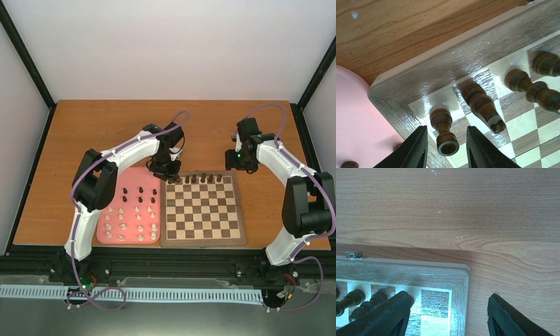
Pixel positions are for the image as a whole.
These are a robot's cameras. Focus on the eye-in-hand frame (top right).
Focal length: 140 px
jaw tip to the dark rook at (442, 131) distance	0.7 cm
